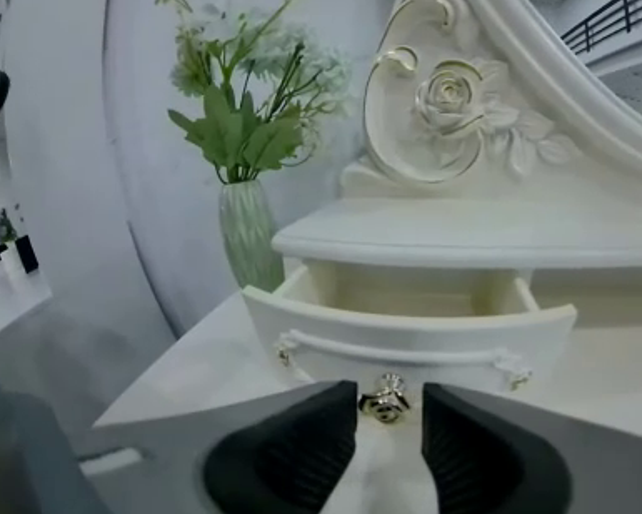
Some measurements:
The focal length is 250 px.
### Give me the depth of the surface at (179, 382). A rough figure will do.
~20 cm

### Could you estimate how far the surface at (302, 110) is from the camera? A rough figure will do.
~22 cm

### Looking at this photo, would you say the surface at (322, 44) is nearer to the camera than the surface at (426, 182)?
yes

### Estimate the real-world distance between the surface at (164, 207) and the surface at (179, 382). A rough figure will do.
~46 cm

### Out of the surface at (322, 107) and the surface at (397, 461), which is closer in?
the surface at (397, 461)

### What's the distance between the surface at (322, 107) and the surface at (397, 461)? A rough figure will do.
~28 cm

